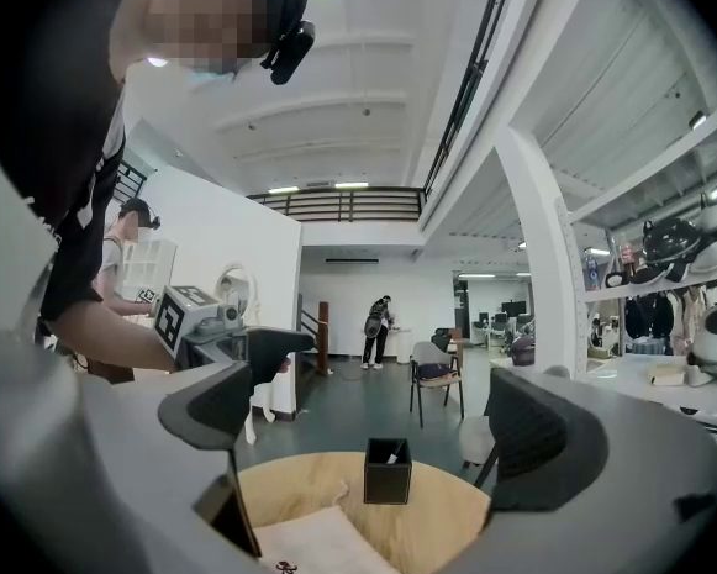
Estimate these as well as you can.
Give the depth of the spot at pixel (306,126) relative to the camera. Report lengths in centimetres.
405.9
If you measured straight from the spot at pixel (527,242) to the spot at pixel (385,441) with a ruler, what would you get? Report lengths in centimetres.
126.8
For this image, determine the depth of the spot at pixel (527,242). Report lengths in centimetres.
88.5
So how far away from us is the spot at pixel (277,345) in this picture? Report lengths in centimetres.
25.7
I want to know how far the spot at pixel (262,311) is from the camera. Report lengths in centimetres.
175.3
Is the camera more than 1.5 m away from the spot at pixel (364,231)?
Yes.
